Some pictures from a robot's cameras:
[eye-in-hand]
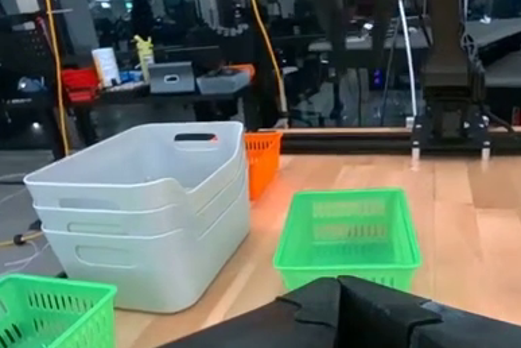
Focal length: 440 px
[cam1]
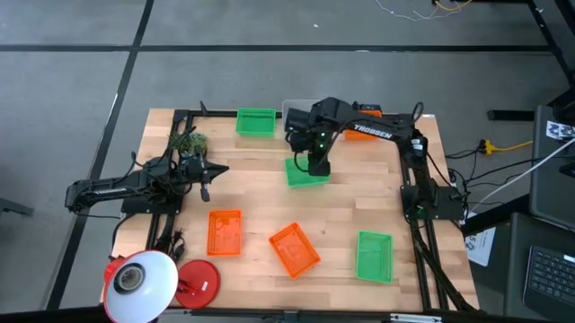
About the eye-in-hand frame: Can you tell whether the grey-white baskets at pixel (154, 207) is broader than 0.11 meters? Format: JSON {"answer": true}
